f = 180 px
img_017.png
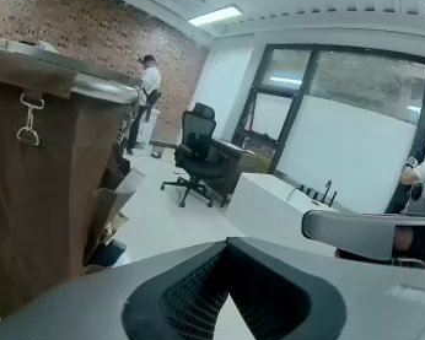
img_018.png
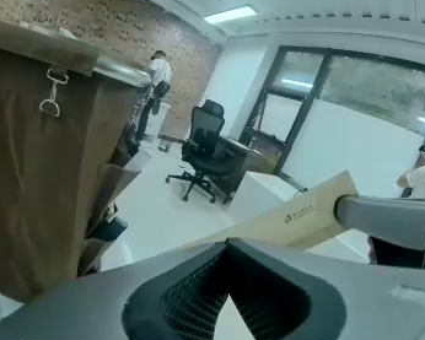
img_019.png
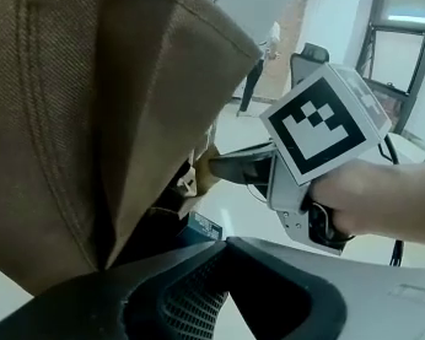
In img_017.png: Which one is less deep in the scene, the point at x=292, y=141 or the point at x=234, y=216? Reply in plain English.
Between the point at x=292, y=141 and the point at x=234, y=216, the lens is nearest to the point at x=234, y=216.

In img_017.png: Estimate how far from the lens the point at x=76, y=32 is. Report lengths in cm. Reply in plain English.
The camera sees the point at x=76, y=32 at a depth of 207 cm.

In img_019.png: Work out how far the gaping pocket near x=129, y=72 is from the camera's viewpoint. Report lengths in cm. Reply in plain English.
The distance between the camera and the gaping pocket near x=129, y=72 comes out to 6 cm.

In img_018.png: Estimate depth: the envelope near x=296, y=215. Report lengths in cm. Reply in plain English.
Relative to the camera, the envelope near x=296, y=215 sits at a depth of 16 cm.

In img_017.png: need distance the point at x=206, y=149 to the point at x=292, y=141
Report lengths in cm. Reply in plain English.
The 3D distance between the point at x=206, y=149 and the point at x=292, y=141 comes to 122 cm.

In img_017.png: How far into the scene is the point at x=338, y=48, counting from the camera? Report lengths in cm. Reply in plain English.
The estimated depth of the point at x=338, y=48 from the camera is 186 cm.

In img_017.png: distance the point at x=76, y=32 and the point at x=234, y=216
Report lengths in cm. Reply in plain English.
The point at x=234, y=216 lies at a distance from the point at x=76, y=32 of about 358 cm.

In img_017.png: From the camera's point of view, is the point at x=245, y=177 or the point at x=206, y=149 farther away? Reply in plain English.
Looking at the point at x=206, y=149 and the point at x=245, y=177, the one further back is the point at x=206, y=149.

